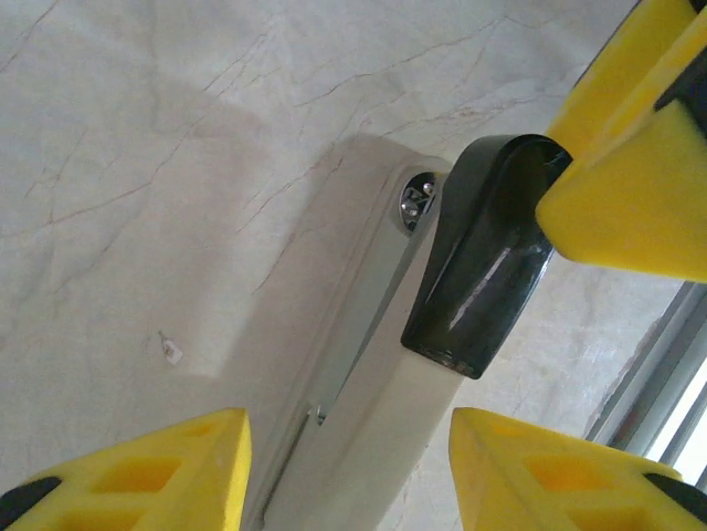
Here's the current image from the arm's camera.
**Question:** does the stapler at (477, 271) sit closer to the lens than the surface at (313, 186) does
**Answer:** yes

**Question:** What is the distance between the camera and the surface at (502, 449)?
**Answer:** 7.0 cm

**Question:** I need to know which is nearer the camera, the surface at (32, 58) or the surface at (646, 256).
**Answer:** the surface at (646, 256)

